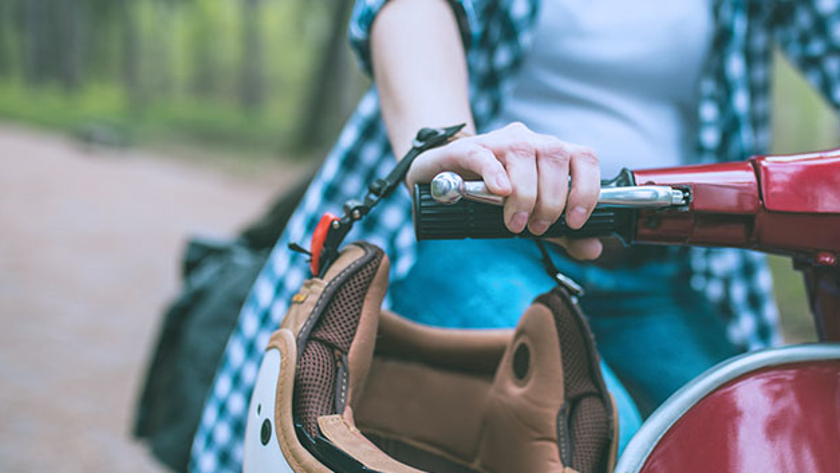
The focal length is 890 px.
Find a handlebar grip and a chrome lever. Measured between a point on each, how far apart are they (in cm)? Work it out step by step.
Handlebar grip: at (495, 221), depth ≈ 50.4 cm
Chrome lever: at (608, 196), depth ≈ 49.1 cm
Difference across the image ≈ 6.5 cm
Depth difference = 50.4 - 49.1 = 1.3 cm
Straight-line distance = sqrt(difference across the image^2 + depth difference^2) = sqrt(6.5^2 + 1.3^2) = 6.6 cm
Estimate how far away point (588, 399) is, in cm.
58.6
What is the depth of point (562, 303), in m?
0.59
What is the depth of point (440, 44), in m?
0.69
